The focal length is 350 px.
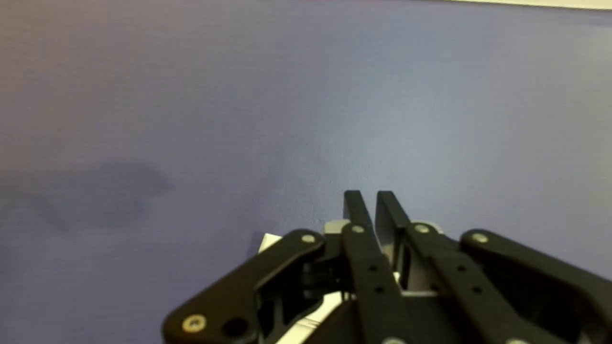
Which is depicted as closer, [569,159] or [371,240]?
[371,240]

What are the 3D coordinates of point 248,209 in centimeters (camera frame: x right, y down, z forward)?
(-4.9, 2.9, 28.9)

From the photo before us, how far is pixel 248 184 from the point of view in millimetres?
299

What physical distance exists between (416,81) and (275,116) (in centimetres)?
15.5

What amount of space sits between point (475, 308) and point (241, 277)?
0.060 m

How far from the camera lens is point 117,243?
275mm

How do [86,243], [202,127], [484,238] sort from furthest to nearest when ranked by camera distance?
[202,127], [86,243], [484,238]

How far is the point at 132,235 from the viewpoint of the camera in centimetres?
27.8

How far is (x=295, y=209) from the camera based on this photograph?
11.42 inches

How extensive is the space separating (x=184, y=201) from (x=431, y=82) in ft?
0.899

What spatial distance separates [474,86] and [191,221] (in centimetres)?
31.5

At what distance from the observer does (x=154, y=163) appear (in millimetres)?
309

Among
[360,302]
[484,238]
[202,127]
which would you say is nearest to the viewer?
[360,302]

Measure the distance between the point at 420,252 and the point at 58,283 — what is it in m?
0.276

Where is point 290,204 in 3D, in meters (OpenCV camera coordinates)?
(-0.015, 0.026, 0.292)

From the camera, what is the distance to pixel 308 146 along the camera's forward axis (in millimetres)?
321

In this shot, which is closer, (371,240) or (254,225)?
(371,240)

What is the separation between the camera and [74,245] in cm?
27.4

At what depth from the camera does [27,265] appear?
268mm

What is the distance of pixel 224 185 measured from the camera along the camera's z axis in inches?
11.72

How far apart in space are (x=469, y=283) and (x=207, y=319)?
2.62 inches

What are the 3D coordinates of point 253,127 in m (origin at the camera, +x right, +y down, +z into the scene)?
(-0.052, -0.043, 0.331)

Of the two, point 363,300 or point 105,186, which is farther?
point 105,186
